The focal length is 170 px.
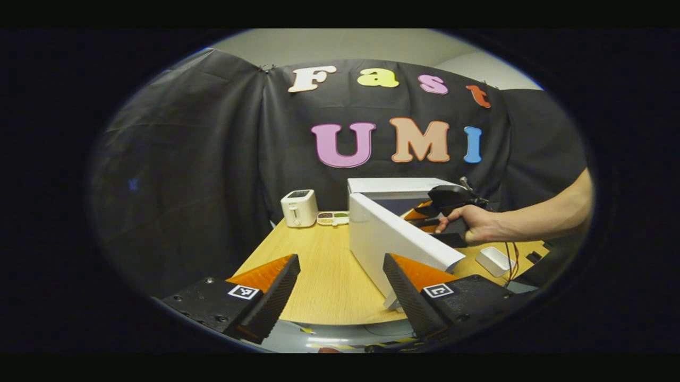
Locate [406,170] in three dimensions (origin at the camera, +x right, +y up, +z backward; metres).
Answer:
(0.337, 0.139, -0.812)

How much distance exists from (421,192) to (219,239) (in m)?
0.800

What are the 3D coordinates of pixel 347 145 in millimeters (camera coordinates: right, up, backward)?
(34, 268, -786)

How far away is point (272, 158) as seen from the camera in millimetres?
798

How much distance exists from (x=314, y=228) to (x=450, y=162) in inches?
32.81

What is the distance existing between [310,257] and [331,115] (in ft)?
2.305

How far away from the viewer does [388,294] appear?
11.23 inches

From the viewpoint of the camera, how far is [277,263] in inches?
4.72

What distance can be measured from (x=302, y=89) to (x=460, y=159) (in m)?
0.979

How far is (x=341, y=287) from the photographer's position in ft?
1.155

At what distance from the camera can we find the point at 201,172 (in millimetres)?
486

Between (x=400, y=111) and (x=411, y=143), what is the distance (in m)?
0.199

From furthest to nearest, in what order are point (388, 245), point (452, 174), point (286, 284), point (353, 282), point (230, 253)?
point (452, 174), point (230, 253), point (353, 282), point (388, 245), point (286, 284)

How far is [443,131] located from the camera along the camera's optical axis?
746 mm

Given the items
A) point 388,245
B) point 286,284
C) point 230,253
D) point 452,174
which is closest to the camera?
point 286,284

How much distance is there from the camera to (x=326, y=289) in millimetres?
346

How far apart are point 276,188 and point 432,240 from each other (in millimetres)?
810

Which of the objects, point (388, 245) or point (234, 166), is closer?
point (388, 245)

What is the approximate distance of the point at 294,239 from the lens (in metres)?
0.620

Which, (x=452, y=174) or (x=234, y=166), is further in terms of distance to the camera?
(x=452, y=174)

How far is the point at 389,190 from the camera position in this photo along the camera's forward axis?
1.553ft

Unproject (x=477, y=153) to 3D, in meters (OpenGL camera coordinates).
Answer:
(0.852, 0.288, -0.763)
